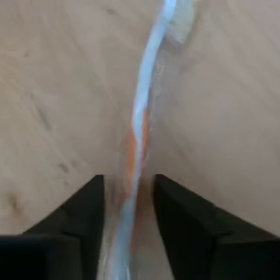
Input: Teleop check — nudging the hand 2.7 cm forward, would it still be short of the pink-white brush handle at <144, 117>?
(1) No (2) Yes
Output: (1)
